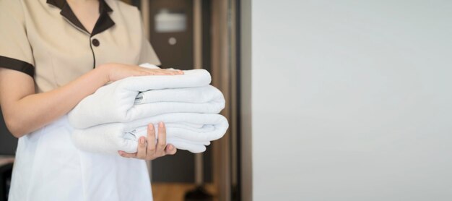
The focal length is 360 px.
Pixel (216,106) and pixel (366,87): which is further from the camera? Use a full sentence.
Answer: Checking pixel (216,106) against pixel (366,87), the farther from the camera turns out to be pixel (366,87).
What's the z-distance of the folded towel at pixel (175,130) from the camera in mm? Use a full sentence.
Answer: From where the picture was taken, the folded towel at pixel (175,130) is about 718 millimeters away.
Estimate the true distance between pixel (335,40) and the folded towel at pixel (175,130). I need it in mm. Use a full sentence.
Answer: Measured in 3D, the distance from pixel (335,40) to the folded towel at pixel (175,130) is 449 millimeters.
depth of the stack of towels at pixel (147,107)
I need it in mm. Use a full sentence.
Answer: In camera coordinates, the stack of towels at pixel (147,107) has a depth of 669 millimeters.
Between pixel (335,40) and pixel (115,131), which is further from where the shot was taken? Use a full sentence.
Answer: Between pixel (115,131) and pixel (335,40), the more distant from the lens is pixel (335,40).
